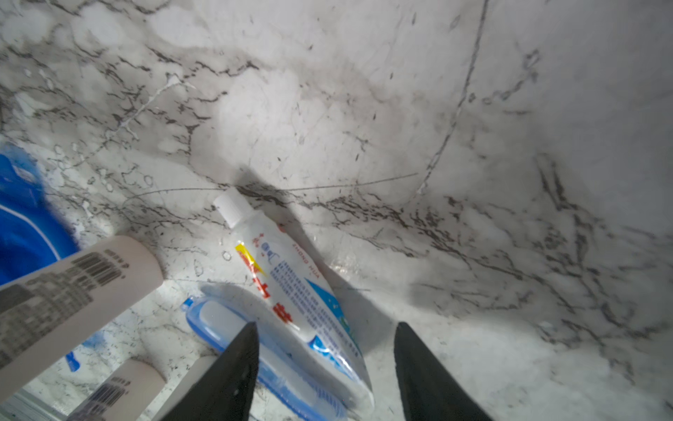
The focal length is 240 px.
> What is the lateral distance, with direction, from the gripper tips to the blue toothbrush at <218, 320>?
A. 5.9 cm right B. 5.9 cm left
B. 5.9 cm left
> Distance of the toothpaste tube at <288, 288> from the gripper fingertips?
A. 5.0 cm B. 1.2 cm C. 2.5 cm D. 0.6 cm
C. 2.5 cm
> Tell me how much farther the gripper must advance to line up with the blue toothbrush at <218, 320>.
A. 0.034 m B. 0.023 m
B. 0.023 m
